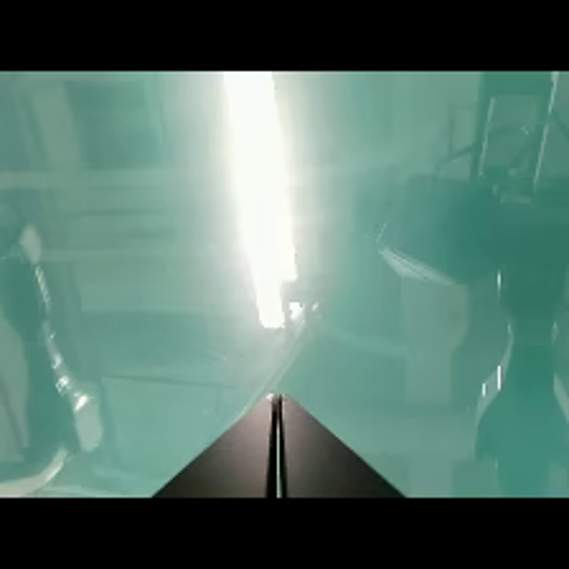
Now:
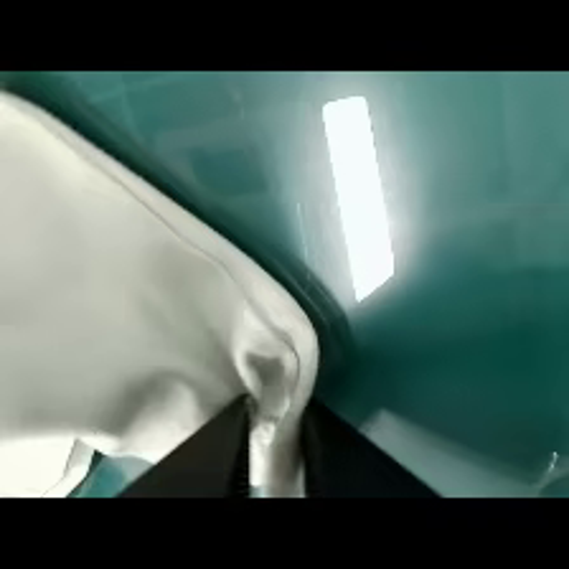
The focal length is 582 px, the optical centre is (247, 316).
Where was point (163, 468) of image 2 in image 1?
on the gripper
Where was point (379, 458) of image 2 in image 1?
on the gripper
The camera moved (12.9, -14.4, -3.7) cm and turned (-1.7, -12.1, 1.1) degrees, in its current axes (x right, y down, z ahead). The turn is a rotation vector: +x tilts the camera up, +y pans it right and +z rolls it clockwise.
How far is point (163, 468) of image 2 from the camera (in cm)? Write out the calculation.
In image 1: it moves with the camera, so can't triangulate
Estimated depth ≈ 14.0 cm
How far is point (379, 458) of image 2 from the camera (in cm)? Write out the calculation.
In image 1: it moves with the camera, so can't triangulate
Estimated depth ≈ 14.3 cm
